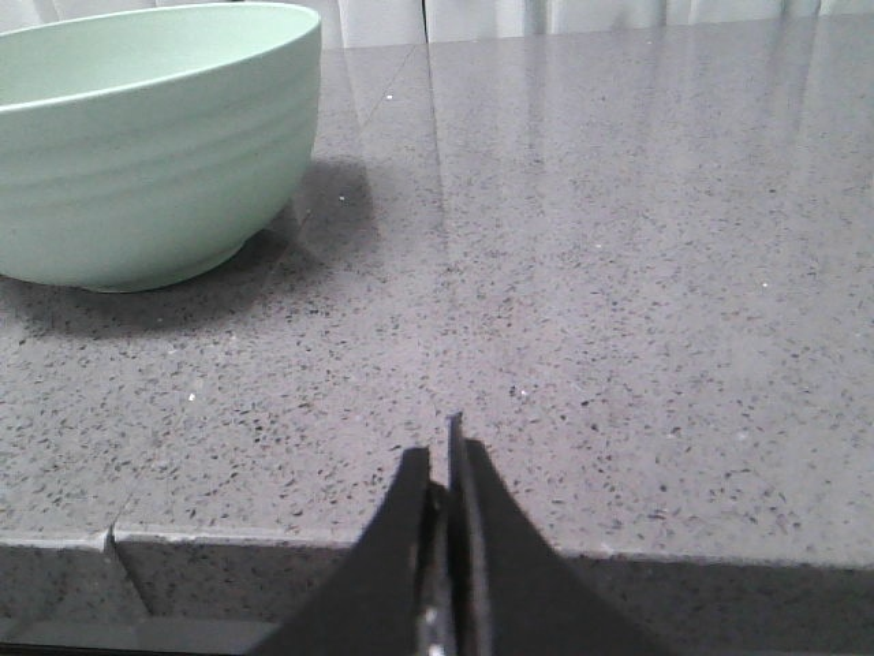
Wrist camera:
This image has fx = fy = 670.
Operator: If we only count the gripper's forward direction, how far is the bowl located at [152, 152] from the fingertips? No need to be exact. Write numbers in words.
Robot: thirteen centimetres
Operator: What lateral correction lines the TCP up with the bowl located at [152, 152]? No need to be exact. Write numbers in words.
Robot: left ten centimetres
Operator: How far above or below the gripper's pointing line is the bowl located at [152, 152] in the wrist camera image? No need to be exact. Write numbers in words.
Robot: up four centimetres
